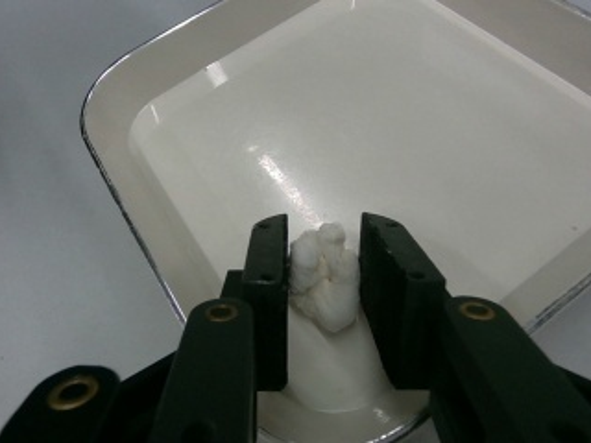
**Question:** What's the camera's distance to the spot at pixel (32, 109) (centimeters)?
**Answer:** Its depth is about 16.8 cm.

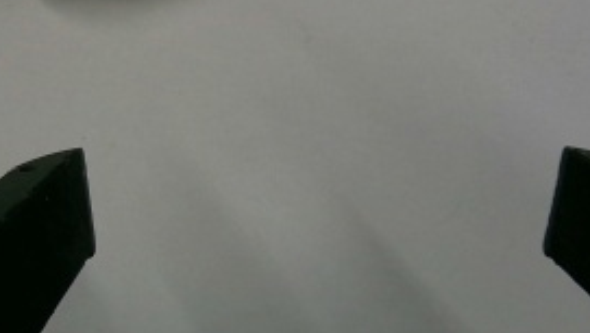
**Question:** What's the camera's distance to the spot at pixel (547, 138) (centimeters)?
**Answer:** Its depth is about 16.5 cm.

